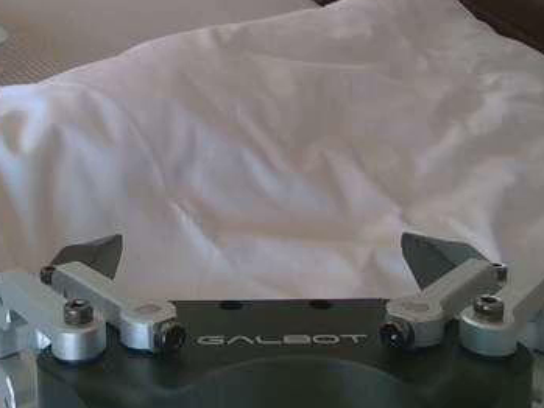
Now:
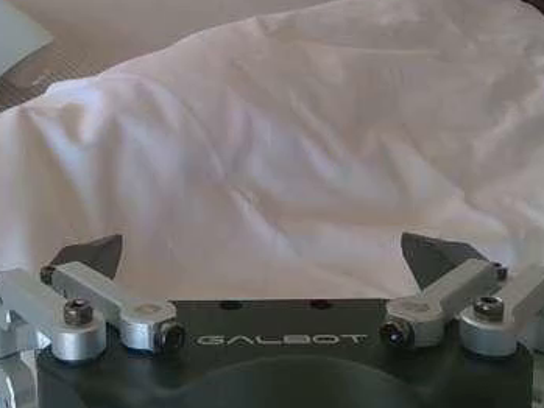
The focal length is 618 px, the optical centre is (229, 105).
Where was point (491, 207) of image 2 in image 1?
[426, 224]
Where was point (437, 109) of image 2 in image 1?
[382, 125]
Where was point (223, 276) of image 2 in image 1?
[157, 287]
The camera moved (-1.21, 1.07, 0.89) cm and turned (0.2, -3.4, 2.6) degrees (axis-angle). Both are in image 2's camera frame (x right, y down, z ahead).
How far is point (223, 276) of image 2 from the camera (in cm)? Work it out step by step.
Match in image 1: (157, 287)
Lens distortion: small
With the camera's turn undone = (157, 287) rotated by (-0.2, 3.4, -2.6) degrees = (202, 291)
Disparity in x = 202 - 223 = -21 px
Pixels from centre = 202 - 229 = -27 px
Depth = (focal length * move right - pixels from centre * move ahead) / disparity = (618 * (-1.21) - (-27) * 0.89) / (-21) = (-747.78 - (-24.03)) / (-21) = -723.75 / (-21) = 34.5 cm
